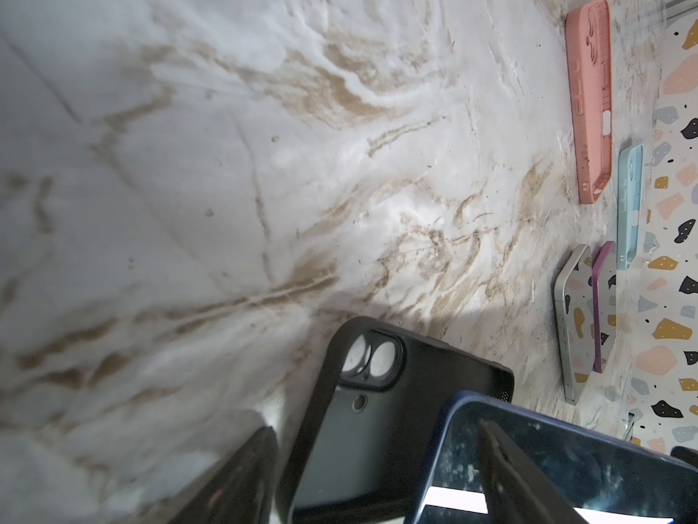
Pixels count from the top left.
[request] What lateral and vertical jog brings the TCP onto the line toward the pink case near (586, 22)? Answer in centimetres.
[reply] right by 17.1 and up by 15.0
[request] Report the depth value at the pink case near (586, 22). Answer in centimetres. Digits only.
[reply] 23.3
[request] Give me the fingertip distance to the purple case near (607, 259). Answer in centimetres. Digits only.
[reply] 34.4
[request] Which way, and how far, should the hand shift sideways to be centered on the phone near (572, 288)? Answer in centimetres.
[reply] right by 17.1
[request] How far in the gripper's pointing direction does the phone near (572, 288) lie beyond the fingertips? Answer in centimetres. Digits only.
[reply] 15.8
